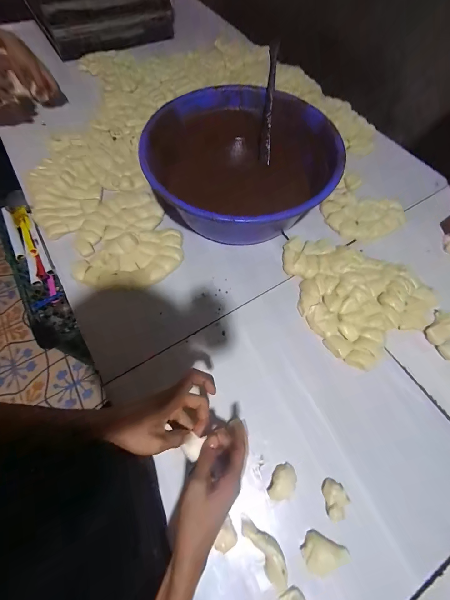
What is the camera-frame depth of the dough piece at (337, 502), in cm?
39.7
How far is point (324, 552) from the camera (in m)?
0.363
